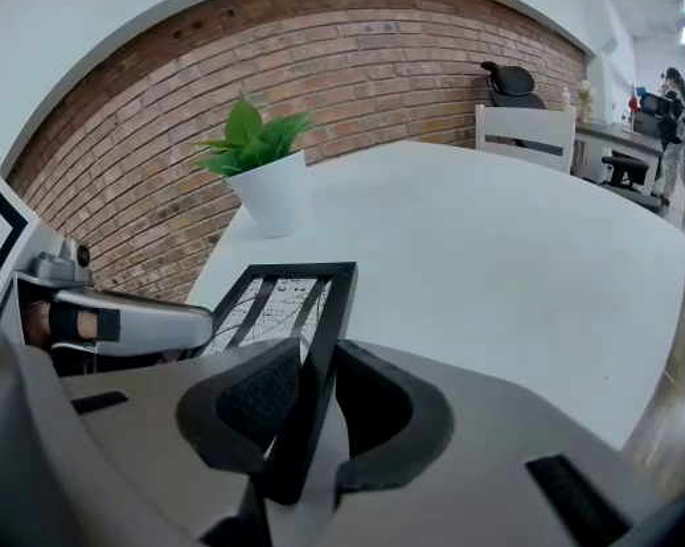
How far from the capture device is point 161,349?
8.6 cm

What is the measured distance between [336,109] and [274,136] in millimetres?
553

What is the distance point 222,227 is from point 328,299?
74.8 centimetres

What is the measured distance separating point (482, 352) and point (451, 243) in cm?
10.6

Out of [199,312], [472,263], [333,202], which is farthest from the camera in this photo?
[333,202]

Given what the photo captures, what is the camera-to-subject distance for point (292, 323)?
0.13 m

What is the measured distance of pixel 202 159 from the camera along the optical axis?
530mm

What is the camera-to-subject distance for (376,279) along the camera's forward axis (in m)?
0.17

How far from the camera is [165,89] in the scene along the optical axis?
343 mm

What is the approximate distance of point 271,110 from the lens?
1.682ft

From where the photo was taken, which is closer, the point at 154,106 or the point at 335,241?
the point at 335,241

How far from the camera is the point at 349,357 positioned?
0.10 meters

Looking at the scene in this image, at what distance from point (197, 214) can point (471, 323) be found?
859 mm

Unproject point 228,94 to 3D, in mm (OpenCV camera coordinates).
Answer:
(-364, -583, 436)

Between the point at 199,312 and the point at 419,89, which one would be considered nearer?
the point at 199,312

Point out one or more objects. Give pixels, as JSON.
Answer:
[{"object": "brick wall", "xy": [329, 57]}]

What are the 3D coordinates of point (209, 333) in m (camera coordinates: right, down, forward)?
(-0.087, 0.043, 0.117)

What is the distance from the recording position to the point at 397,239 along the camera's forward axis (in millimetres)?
203
